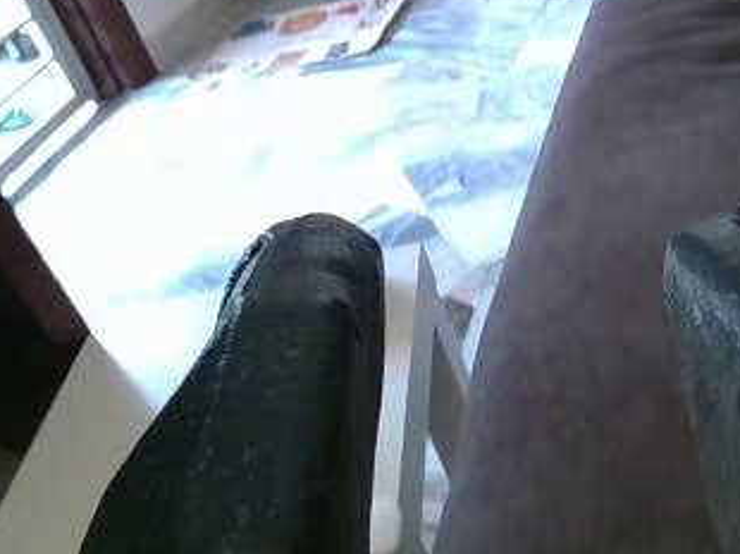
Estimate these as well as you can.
Q1. What's the range from the camera to the spot at pixel (533,345)? [inches] Leave out the unit.
A1. 15.6

Q2. Order the spot at pixel (543,247) and the spot at pixel (686,251) by distance to the camera: which is closest?
A2. spot at pixel (686,251)

Q3. Check whether the distance from the camera to the spot at pixel (683,87) exceeds 10 inches. Yes or no?
A3. Yes

Q4. Could you tell me how far apart the spot at pixel (543,247) and the spot at pixel (533,345) really are? [inches] Leave out the unit.
A4. 2.9

Q5. Give me the depth of the spot at pixel (337,359). [inches] Leave out the unit.
A5. 2.9

Q6. What is the distance between the camera and the spot at pixel (703,309)? [inches] Leave out the unit.
A6. 3.4

